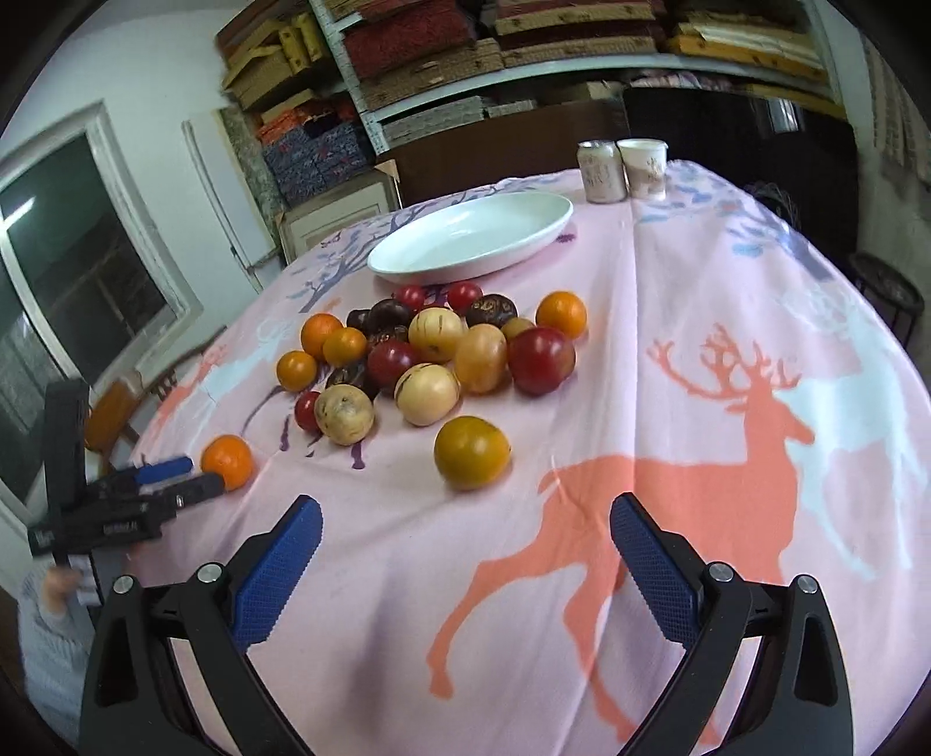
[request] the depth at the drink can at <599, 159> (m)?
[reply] 0.388 m
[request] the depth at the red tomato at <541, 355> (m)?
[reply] 0.193 m
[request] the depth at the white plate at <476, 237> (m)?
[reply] 0.438 m
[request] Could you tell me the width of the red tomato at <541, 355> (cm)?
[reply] 3.9 cm
